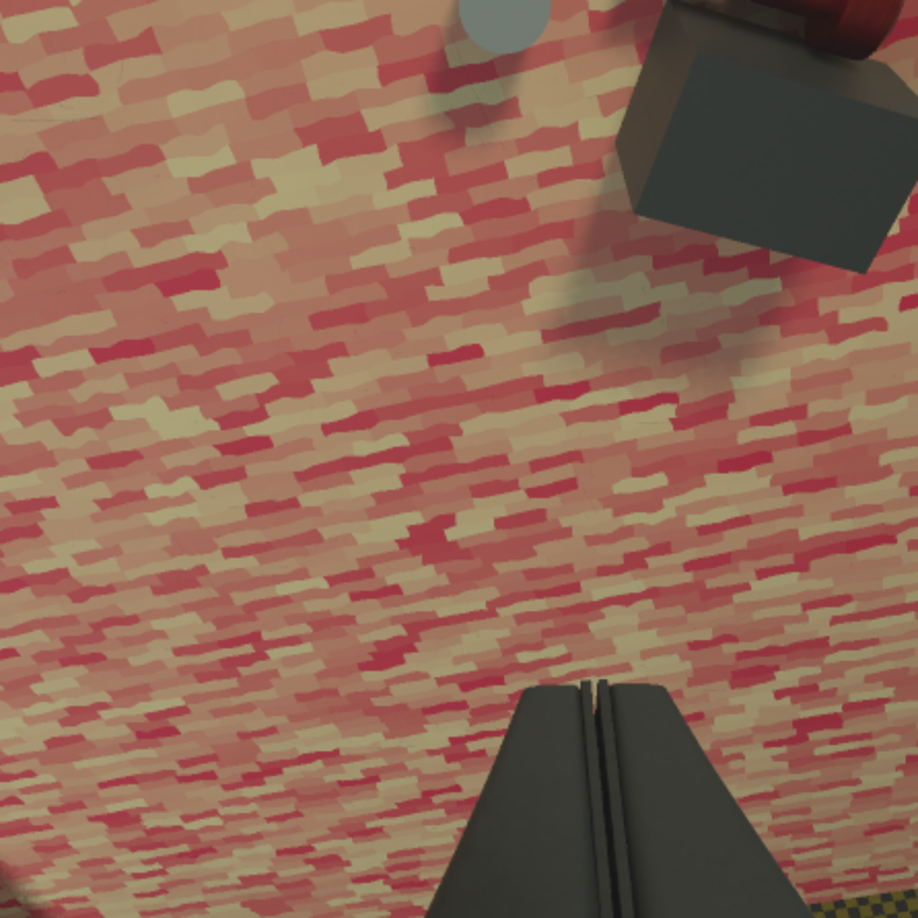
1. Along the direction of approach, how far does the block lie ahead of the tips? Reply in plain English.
The approach-axis offset between the TCP and the block is 26.0 cm.
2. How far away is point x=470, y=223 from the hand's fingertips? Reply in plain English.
From the fingertips, the distance to point x=470, y=223 comes to 34.3 cm.
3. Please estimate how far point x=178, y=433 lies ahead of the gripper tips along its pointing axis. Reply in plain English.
The along-axis distance from the fingertips to point x=178, y=433 works out to 32.3 cm.
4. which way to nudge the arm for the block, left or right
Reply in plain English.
To grasp the block, the jaws have to slide right.
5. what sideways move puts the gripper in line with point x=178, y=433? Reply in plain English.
I need to move sideways to line up with point x=178, y=433, and the move is 16.8 cm to the left.
